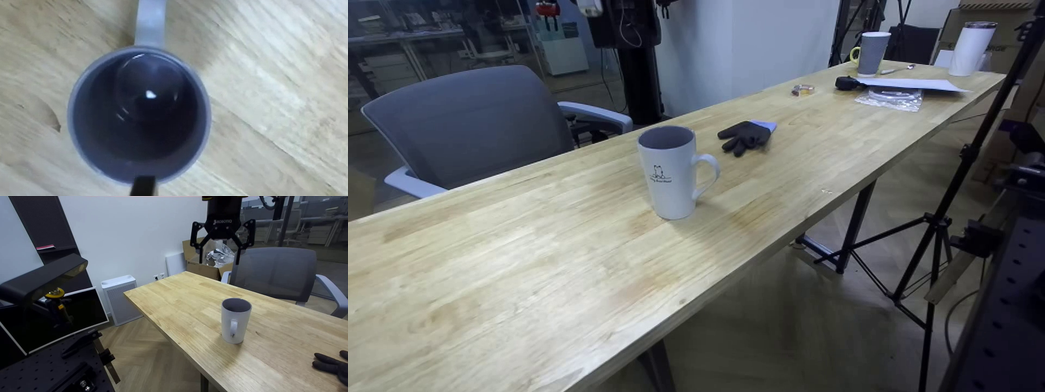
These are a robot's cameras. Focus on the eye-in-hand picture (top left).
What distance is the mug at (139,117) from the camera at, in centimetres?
40.9
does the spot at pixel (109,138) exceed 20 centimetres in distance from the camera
Yes
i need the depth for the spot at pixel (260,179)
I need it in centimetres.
42.4
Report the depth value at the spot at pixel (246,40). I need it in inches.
15.8
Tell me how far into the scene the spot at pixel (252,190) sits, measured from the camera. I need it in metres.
0.426
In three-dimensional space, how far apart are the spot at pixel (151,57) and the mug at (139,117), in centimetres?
5.1
